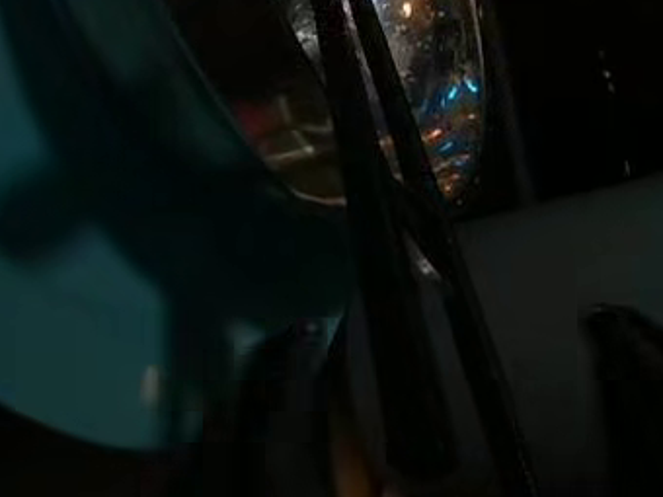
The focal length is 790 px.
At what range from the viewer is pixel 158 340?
167 mm

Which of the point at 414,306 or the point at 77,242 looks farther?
the point at 77,242

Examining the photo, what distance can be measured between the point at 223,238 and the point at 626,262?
0.399 feet

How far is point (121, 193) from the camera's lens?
0.17 metres

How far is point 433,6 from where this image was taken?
220 mm

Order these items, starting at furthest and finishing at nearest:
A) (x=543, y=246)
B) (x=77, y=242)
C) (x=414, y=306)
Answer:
(x=543, y=246) > (x=77, y=242) > (x=414, y=306)

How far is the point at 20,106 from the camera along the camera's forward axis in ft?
0.48

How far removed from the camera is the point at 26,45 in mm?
147

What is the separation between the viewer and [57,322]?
14.4 cm

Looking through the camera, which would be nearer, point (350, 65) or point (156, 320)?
point (350, 65)

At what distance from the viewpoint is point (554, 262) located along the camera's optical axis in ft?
0.80

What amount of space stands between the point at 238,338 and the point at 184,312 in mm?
17

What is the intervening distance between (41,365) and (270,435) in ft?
0.21

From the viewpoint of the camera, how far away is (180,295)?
0.580ft

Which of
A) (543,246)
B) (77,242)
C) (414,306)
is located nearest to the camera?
(414,306)

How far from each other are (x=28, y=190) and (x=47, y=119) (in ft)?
0.05

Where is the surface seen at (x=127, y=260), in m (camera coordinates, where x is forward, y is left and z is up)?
(0.165, 0.041, -0.002)

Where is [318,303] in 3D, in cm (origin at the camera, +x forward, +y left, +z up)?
(22.1, 0.3, -1.5)

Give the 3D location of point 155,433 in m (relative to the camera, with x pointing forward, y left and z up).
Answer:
(0.153, 0.033, -0.035)

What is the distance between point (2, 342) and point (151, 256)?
0.152 feet

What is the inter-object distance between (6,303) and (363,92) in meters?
0.07

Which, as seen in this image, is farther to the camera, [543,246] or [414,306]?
[543,246]

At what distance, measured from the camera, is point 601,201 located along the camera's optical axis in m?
0.25
